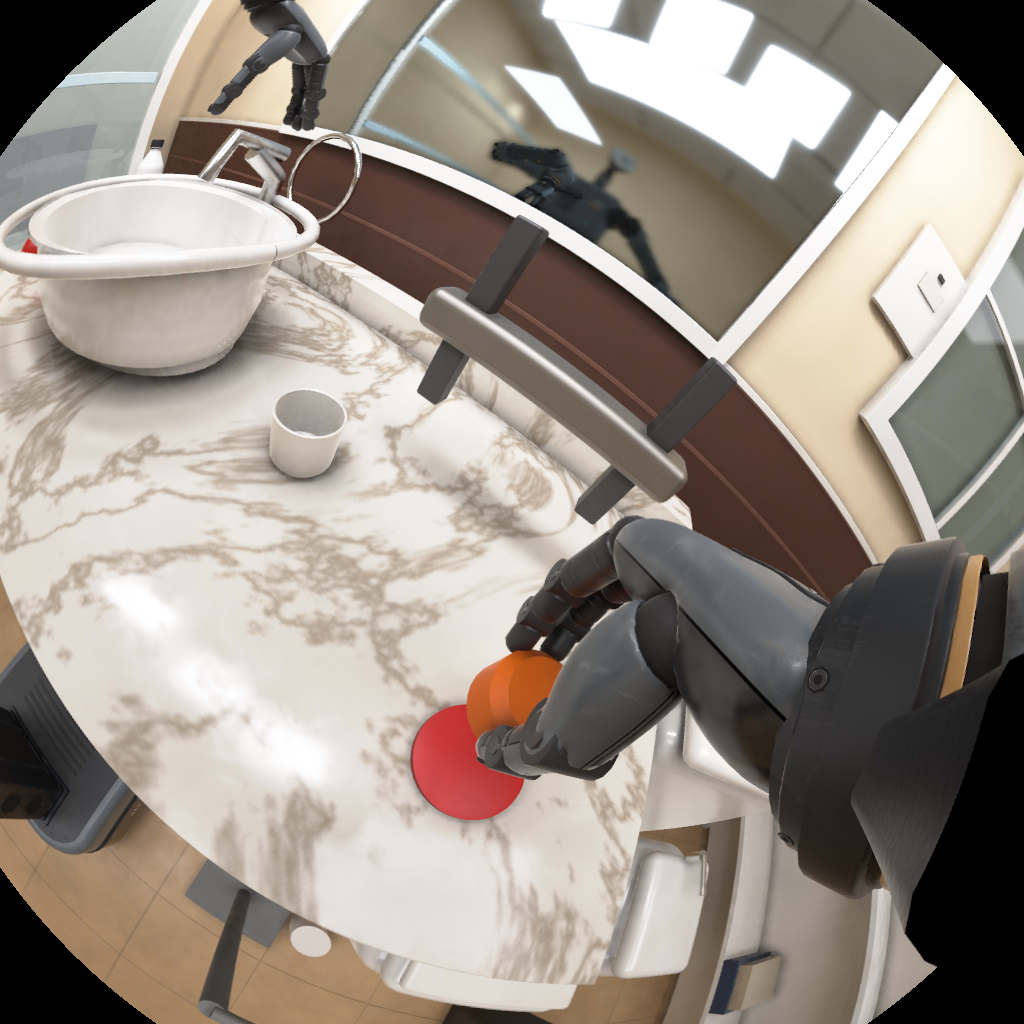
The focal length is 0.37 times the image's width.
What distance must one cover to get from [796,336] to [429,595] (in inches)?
29.21

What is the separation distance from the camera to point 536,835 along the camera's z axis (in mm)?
210

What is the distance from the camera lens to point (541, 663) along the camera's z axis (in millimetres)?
172

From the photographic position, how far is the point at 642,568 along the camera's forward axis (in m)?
0.099

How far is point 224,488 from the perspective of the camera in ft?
0.826

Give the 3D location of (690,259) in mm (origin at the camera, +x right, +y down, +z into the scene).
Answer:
(306, -433, 491)

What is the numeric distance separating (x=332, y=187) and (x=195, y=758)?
104.7 centimetres

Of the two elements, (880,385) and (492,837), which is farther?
(880,385)

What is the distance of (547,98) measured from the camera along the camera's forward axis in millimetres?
379

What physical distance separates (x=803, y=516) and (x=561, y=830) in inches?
31.00

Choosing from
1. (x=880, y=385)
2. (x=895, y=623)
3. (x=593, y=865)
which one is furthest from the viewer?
(x=880, y=385)

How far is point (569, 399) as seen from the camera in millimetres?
272

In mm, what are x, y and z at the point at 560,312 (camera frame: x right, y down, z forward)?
(91, -373, 632)

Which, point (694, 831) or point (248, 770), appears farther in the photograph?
point (694, 831)

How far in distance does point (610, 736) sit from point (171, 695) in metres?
0.252

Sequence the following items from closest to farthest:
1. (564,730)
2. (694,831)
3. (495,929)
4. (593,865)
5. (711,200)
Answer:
(564,730)
(495,929)
(593,865)
(711,200)
(694,831)

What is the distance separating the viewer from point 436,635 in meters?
0.287

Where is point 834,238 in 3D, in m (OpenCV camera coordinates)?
(0.584, -0.496, 0.366)

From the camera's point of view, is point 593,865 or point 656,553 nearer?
point 656,553

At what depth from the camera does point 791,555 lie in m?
0.713

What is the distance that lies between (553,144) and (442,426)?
57.0cm

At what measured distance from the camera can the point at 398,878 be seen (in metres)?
0.148

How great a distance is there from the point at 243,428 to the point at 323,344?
0.709ft
